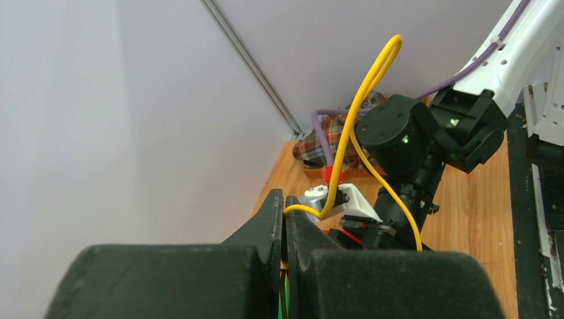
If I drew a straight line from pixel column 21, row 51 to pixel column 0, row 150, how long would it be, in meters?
~0.190 m

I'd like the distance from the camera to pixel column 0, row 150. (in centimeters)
I'd say 52.0 cm.

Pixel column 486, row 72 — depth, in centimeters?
Depth: 31.9 cm.

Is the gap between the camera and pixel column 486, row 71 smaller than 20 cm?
nope

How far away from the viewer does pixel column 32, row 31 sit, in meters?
Looks like 0.565 m.

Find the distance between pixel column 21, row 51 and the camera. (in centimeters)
Roughly 55.0 cm.

